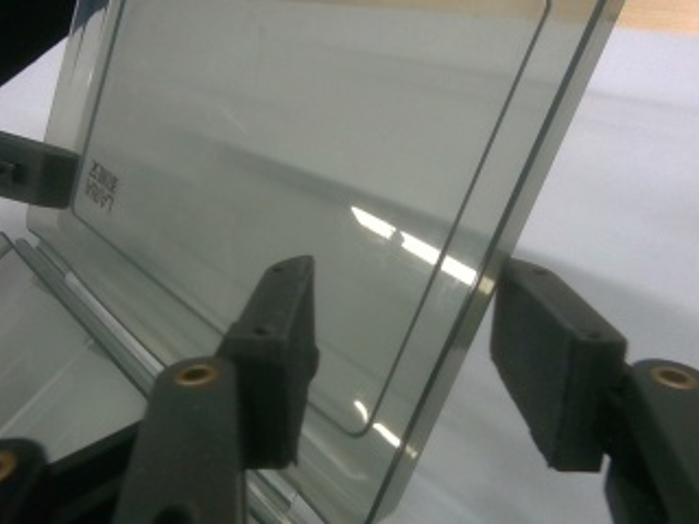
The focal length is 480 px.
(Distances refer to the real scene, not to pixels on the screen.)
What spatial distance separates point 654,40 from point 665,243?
0.11 metres

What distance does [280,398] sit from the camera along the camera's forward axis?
0.07 m

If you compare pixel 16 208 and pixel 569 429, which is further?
pixel 16 208

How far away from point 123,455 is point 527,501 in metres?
0.10

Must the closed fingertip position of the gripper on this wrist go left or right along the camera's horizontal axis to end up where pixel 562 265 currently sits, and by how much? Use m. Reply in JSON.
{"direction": "right", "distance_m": 0.059}

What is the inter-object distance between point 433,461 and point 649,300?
0.263 ft

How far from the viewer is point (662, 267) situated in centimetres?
14.3

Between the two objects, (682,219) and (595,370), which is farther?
(682,219)

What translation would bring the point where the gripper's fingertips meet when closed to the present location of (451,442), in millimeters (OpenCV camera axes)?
(17, 43, 23)

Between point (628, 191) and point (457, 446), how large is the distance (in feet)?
0.35

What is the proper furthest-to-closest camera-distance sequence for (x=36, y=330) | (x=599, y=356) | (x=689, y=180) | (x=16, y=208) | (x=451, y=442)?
(x=16, y=208), (x=36, y=330), (x=689, y=180), (x=451, y=442), (x=599, y=356)

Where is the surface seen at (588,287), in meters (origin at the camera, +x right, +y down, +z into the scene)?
(0.076, 0.008, 0.147)

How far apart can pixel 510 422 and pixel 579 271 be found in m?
0.06

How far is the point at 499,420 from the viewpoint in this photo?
0.439 feet

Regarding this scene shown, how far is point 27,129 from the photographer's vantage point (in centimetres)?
35.8

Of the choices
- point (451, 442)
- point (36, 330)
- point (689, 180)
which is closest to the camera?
point (451, 442)

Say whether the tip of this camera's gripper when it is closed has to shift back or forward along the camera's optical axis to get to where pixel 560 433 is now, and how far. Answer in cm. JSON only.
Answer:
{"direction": "back", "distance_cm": 3.9}

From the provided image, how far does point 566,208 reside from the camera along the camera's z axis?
0.17 metres

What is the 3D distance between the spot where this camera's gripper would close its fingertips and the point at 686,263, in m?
0.10

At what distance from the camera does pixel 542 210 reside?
170mm

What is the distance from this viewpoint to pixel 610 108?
7.36 inches

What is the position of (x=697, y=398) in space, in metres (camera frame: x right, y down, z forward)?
(0.045, 0.018, 0.060)

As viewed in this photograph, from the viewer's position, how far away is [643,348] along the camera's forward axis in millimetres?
132

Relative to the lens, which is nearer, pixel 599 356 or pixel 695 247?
pixel 599 356

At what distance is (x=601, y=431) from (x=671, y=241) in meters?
0.10

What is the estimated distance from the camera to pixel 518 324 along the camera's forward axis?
0.09m

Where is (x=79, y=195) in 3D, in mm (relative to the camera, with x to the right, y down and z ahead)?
(-115, -29, 205)
